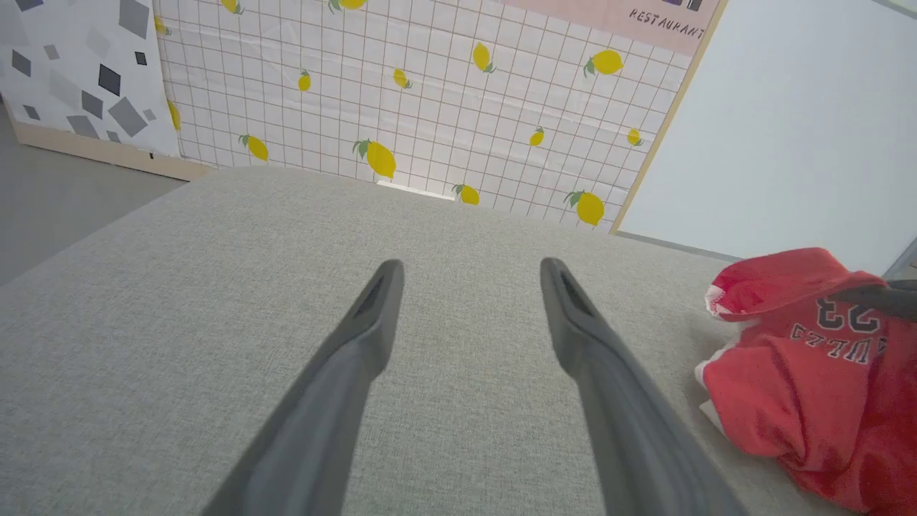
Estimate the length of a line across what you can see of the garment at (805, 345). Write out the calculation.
True span ≈ 16.1 cm
Opposite edges: (805, 249), (805, 489)
Span in pixels = 489 - 249 = 240 px
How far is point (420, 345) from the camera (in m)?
0.245
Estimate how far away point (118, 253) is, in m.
0.281
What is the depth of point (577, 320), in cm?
8.7
